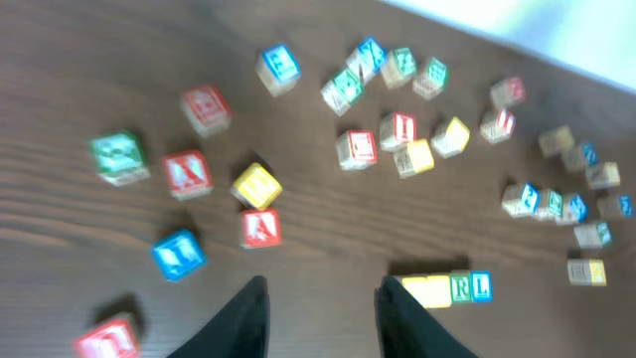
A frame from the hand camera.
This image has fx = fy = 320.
- Between the spot at pixel 90,193 and the spot at pixel 360,250, how much farther out is the latter?
- 81 millimetres
- Between the spot at pixel 103,337 and the spot at pixel 574,171, how much farther out is the latter?
- 295 millimetres
- Between the spot at pixel 171,262 and the spot at pixel 160,89, how much farther out is the latter?
- 54 millimetres
- Depth to the spot at pixel 85,186, please.
- 265 millimetres
- Please give distance of the spot at pixel 360,250 from the spot at pixel 103,337.
- 232 millimetres
